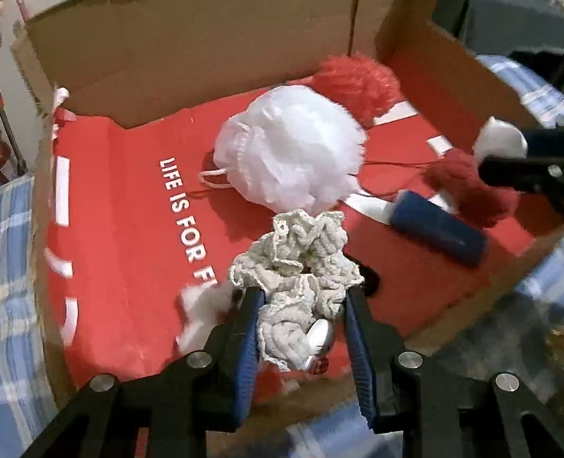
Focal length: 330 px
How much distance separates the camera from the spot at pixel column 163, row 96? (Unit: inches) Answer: Seen from the camera, the spot at pixel column 163, row 96 lies at a depth of 10.1 inches.
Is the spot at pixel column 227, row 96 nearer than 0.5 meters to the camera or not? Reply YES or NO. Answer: YES
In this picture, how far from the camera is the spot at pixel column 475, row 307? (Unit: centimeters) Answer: The spot at pixel column 475, row 307 appears at a camera distance of 15.8 centimeters.
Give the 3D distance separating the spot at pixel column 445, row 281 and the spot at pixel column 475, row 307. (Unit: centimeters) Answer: Going straight from the spot at pixel column 445, row 281 to the spot at pixel column 475, row 307 covers 4.0 centimeters.
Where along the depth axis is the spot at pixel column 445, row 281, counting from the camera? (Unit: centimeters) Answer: In camera coordinates, the spot at pixel column 445, row 281 has a depth of 19.7 centimeters.
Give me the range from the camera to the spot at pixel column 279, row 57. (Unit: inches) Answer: The spot at pixel column 279, row 57 has a depth from the camera of 10.7 inches.
